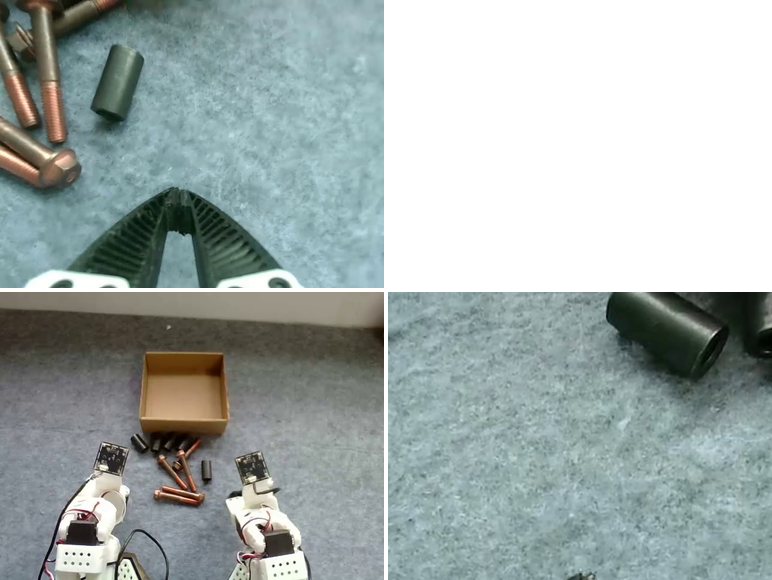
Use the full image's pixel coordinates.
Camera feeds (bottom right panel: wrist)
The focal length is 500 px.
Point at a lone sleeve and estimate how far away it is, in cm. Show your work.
Position in the image: (667, 323)
Endpoints: (612, 292), (717, 359)
Size in pixels = √((717 - 612)² + (359 - 292)²) = 125 px
Real size ≈ 3.7 cm
Distance = focal length · real size / size in pixels = 500 · 3.7 / 125 = 14.8 cm
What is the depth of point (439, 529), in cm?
15.9
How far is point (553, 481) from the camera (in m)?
0.157
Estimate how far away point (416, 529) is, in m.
0.160
